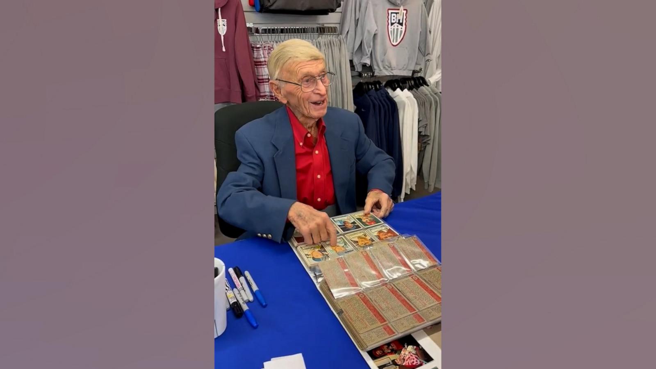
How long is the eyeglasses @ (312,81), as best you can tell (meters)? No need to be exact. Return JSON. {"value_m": 0.18}
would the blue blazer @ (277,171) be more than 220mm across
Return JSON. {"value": true}
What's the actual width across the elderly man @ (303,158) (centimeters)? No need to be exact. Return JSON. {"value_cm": 47}
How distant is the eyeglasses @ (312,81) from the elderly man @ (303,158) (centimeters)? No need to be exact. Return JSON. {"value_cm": 23}
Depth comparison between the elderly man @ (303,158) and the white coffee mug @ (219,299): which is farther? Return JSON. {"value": "elderly man"}
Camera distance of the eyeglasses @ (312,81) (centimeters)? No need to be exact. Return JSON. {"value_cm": 159}
